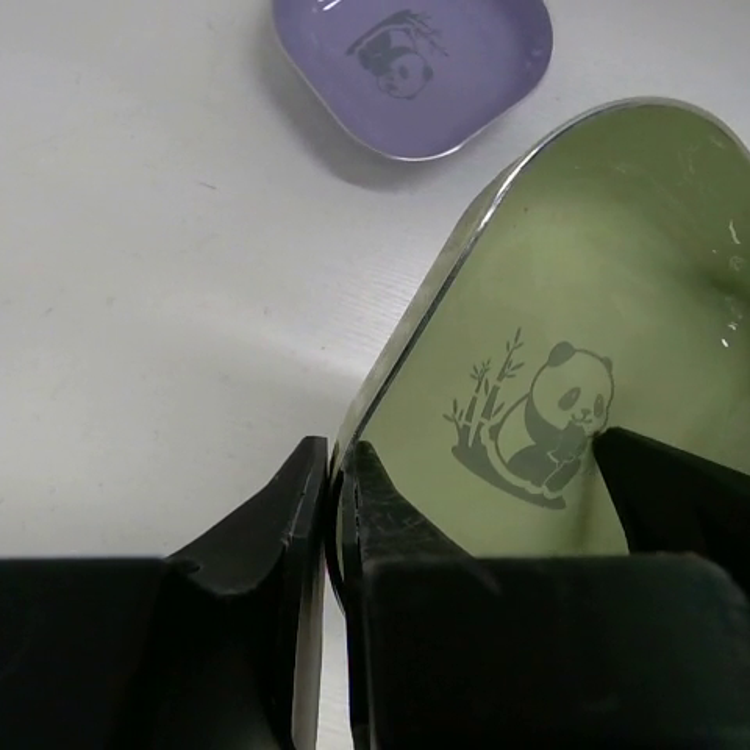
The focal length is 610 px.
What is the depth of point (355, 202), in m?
0.36
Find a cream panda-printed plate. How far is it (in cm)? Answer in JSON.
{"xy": [632, 282], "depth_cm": 17.5}
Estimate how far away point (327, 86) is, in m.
0.36
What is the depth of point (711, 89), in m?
0.39
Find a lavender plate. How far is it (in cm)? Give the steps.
Location: (413, 74)
Edge pixels: (307, 80), (539, 80)
Size in pixels = 539 − 307 = 232 px
Actual size ≈ 13.3 cm
Depth = focal length × actual size ÷ size in pixels = 610 × 13.3 ÷ 232 = 35.0 cm
